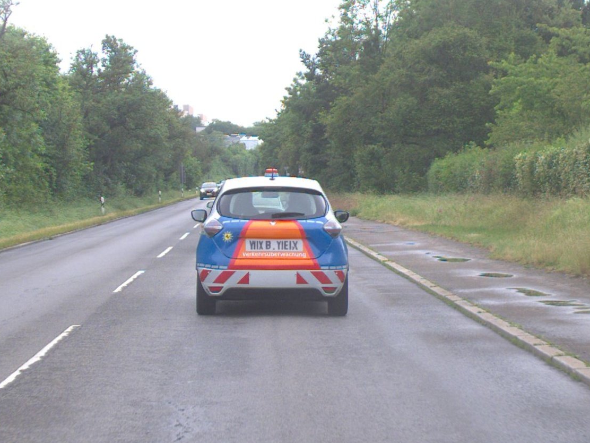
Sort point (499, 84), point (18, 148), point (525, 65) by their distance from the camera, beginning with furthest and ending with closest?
point (499, 84), point (18, 148), point (525, 65)

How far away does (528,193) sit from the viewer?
5735cm

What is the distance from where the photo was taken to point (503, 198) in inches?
2284

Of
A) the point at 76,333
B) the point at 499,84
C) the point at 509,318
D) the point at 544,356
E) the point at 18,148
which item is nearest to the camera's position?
the point at 544,356

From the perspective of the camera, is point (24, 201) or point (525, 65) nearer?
point (525, 65)

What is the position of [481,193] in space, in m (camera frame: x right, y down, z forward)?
(6.99, -1.07, 68.28)

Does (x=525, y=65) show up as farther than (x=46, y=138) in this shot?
No

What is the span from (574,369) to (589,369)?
12.8 inches

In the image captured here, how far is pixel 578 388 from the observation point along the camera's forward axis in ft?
44.5

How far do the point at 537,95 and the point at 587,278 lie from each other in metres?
42.3

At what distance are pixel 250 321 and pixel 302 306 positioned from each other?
1.95 ft

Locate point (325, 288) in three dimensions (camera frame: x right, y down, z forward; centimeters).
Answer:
(32, 69, 1915)

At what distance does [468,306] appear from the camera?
21827 millimetres

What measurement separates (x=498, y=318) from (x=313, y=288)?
7.06 feet

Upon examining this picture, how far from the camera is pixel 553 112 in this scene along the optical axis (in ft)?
226

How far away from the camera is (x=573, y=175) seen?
4995 cm

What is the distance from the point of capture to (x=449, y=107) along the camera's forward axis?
80.1m

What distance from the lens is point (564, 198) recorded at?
51323 millimetres

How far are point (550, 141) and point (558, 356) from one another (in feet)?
150

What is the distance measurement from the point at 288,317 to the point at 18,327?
9.63 ft

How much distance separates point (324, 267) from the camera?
19.2 m

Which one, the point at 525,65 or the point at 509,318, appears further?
the point at 525,65

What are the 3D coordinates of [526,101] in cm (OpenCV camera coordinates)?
(850, -440, 6693)
